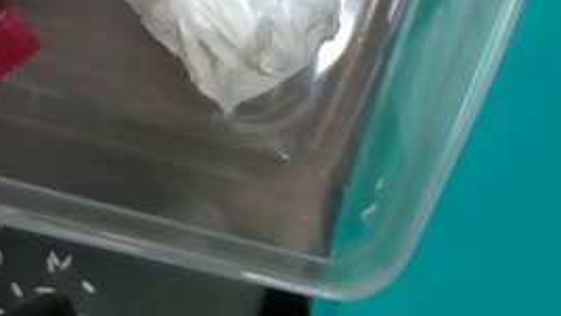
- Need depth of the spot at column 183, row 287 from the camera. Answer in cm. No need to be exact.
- 30 cm
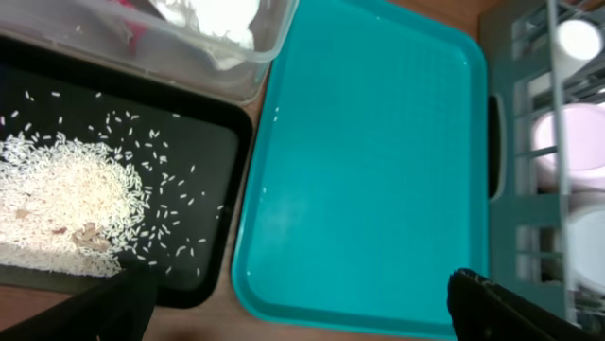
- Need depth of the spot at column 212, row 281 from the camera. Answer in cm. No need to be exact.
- 29 cm
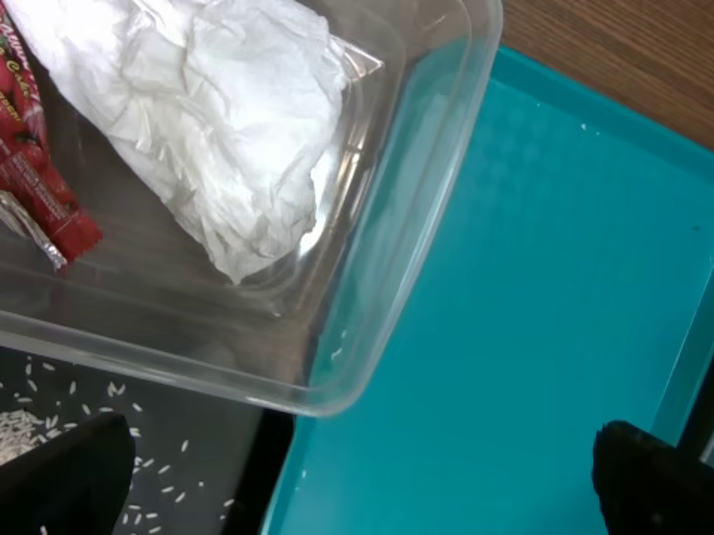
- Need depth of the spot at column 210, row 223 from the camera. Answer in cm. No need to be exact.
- 23 cm
